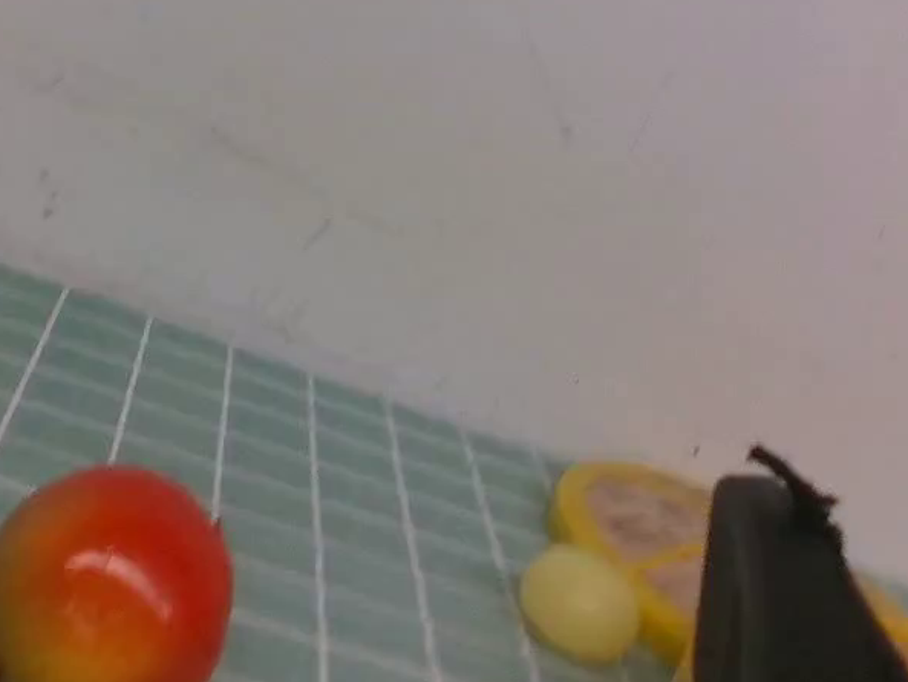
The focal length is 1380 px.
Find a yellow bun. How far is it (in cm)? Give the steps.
Position in the image: (576, 604)
Opposite edges: (520, 577), (638, 635)
Apparent size = √((638 - 520)² + (635 - 577)²) = 131 px
Real size ≈ 5.3 cm
Distance = focal length · real size / apparent size = 1380 · 5.3 / 131 = 55.8 cm
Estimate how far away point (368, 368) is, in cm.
71.0
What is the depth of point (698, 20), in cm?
65.4
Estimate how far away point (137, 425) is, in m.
0.594
